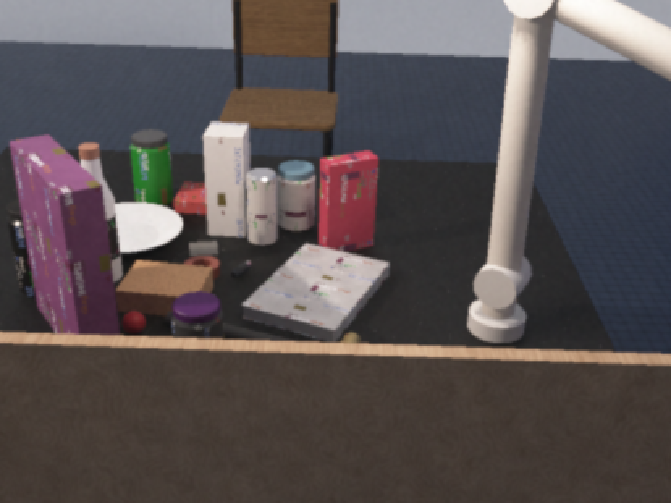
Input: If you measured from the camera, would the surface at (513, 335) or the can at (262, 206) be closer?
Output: surface at (513, 335)
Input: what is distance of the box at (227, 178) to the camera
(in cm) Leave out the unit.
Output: 149
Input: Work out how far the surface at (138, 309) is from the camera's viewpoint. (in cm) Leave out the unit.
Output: 130
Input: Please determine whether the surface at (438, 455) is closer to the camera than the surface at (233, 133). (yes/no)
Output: Yes.
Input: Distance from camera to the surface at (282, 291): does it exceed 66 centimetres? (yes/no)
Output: Yes.
